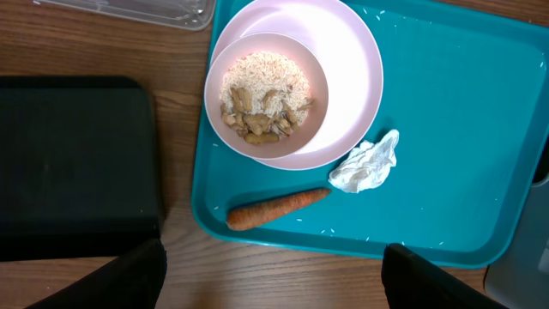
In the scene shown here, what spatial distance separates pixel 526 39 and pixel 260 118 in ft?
1.066

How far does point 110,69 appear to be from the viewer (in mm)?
296

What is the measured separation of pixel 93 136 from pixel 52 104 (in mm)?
52

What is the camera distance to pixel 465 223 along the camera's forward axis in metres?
0.368

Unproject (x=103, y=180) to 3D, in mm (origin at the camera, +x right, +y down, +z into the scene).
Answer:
(-196, 29, 315)

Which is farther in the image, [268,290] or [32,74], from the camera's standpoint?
[268,290]

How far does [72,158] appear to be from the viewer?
307 millimetres

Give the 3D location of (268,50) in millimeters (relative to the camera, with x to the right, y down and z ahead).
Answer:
(-7, -107, 282)

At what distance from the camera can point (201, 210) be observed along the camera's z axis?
0.327m

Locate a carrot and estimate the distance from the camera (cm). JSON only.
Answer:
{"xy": [276, 209], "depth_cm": 32.2}

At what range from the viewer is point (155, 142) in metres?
0.313

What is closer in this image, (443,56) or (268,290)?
(443,56)

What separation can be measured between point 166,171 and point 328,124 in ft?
0.640

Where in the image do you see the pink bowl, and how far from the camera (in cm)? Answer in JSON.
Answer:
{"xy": [315, 96], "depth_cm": 28.9}

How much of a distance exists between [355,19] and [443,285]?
28.4 cm

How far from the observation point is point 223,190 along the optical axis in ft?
1.087

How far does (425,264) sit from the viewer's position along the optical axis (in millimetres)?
74

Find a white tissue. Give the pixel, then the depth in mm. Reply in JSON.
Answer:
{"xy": [364, 165], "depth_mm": 321}

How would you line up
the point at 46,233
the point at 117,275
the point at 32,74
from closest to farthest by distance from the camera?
the point at 117,275 → the point at 32,74 → the point at 46,233

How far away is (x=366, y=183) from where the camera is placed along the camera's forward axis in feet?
1.048
